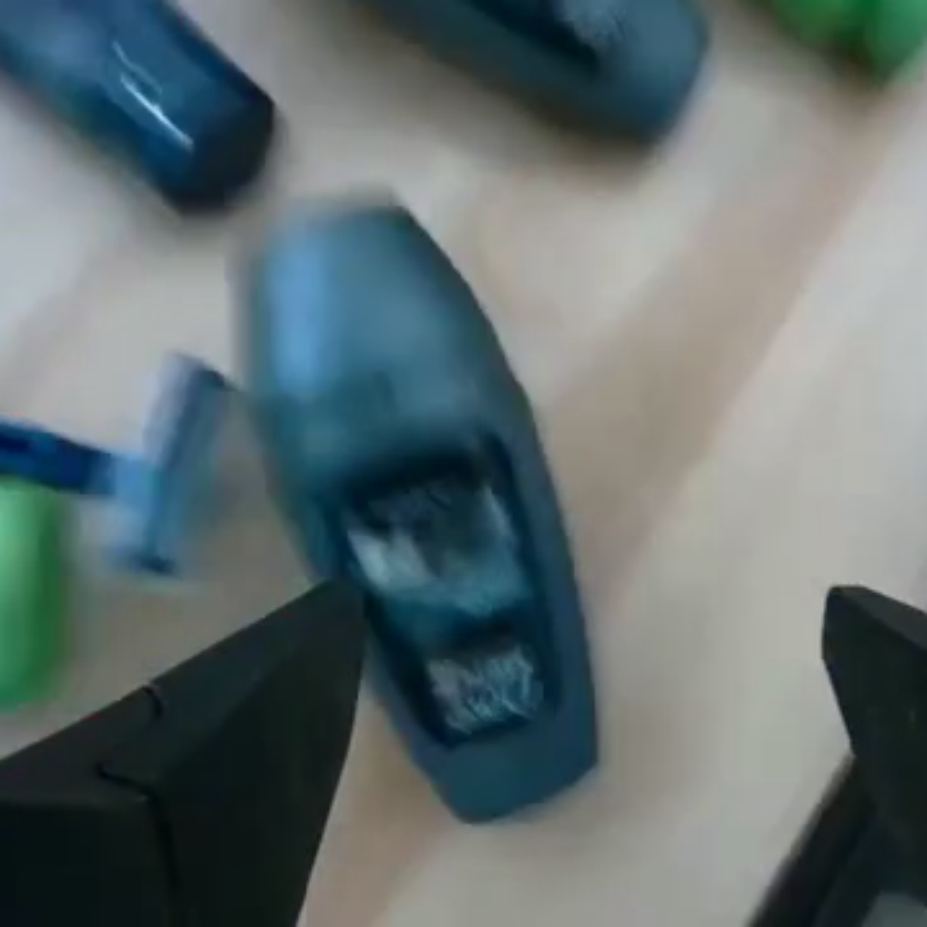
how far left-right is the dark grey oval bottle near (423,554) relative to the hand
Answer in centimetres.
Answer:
left: 2.5
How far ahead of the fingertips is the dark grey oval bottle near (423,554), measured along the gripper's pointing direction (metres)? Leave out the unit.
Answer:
0.022
